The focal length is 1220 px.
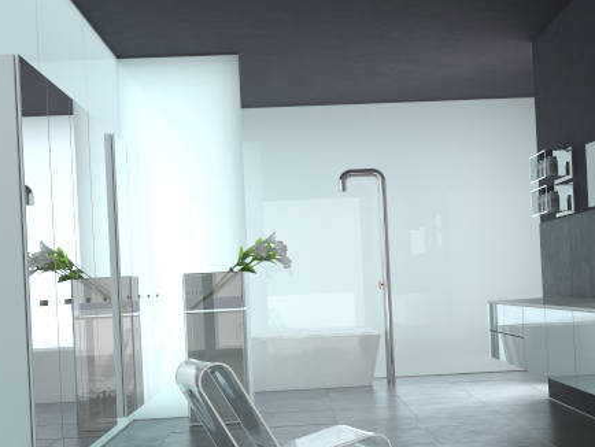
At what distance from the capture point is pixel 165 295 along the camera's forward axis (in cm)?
1277

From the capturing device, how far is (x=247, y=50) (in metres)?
12.8

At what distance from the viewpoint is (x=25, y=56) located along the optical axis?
27.7 feet

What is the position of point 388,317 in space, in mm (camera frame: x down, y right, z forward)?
(1230, 1195, 15829)

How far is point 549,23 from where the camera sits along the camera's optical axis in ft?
39.3

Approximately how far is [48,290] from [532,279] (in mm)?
10870

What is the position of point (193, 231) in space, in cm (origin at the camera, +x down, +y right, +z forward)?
(8, -108, 1281)

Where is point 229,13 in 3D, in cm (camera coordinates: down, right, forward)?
(-188, -60, 1104)

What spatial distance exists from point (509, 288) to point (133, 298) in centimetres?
767

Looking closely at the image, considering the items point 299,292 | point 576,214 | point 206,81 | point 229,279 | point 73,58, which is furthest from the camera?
point 299,292

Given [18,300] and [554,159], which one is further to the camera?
[554,159]

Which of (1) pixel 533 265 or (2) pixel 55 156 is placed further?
(1) pixel 533 265

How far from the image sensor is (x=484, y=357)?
54.3ft

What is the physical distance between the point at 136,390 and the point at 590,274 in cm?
406

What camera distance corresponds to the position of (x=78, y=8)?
10.7m

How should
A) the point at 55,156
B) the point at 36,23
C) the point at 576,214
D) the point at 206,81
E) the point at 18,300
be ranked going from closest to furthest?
1. the point at 18,300
2. the point at 55,156
3. the point at 36,23
4. the point at 576,214
5. the point at 206,81

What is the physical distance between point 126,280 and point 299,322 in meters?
6.89

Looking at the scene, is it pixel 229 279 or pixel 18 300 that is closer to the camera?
pixel 18 300

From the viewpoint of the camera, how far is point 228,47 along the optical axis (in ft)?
41.3

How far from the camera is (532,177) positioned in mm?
11947

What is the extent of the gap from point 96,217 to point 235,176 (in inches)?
172

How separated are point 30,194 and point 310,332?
1035 centimetres

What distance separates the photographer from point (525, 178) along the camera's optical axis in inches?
657
